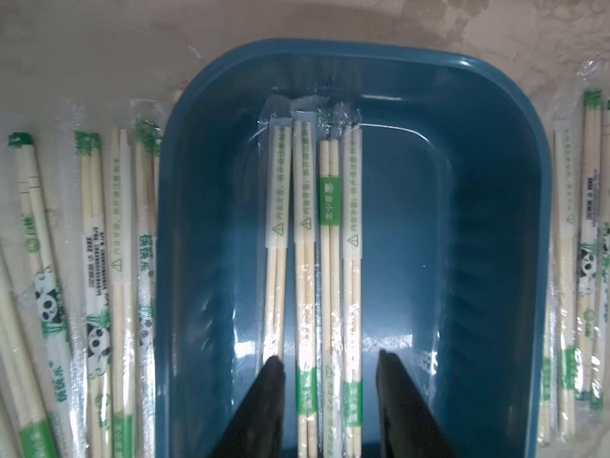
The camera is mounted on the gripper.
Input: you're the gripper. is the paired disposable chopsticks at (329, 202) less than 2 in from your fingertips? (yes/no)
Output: no
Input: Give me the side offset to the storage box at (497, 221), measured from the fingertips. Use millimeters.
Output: To line the gripper up with the storage box at (497, 221), it needs to move 84 mm right.
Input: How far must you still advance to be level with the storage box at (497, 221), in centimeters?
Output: Along where the gripper points, the separation between its tips and the storage box at (497, 221) is 7.1 cm.
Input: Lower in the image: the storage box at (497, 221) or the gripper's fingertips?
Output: In the image, the gripper's fingertips appear lower than the storage box at (497, 221).
